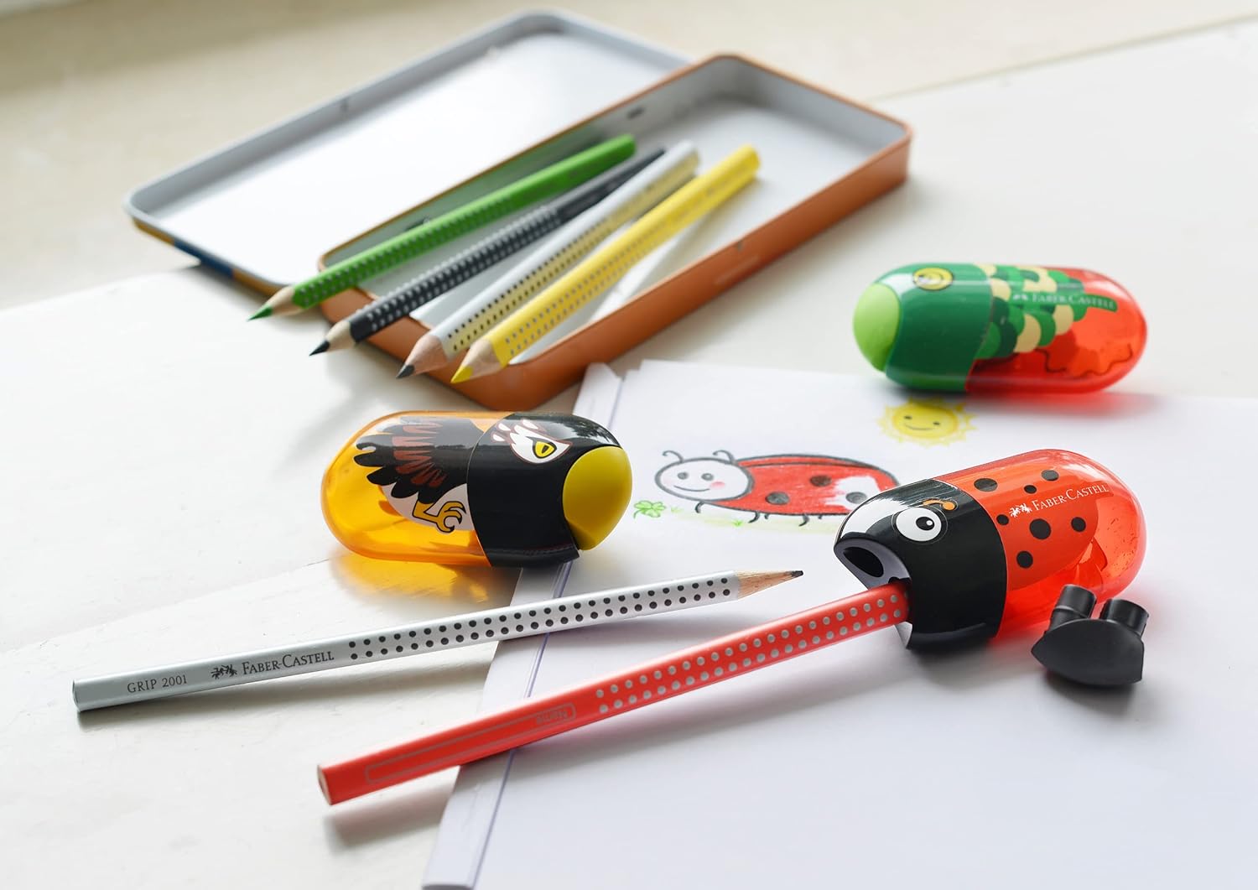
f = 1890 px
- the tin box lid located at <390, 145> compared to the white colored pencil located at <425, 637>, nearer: the white colored pencil
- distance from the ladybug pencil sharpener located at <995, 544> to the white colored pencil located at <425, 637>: 12.4 cm
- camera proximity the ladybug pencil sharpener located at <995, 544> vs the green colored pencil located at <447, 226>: the ladybug pencil sharpener
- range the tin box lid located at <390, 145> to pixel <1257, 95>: 27.8 cm
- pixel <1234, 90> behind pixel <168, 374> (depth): 10.9 cm
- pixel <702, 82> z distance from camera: 60.1 cm
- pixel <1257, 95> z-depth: 60.9 cm
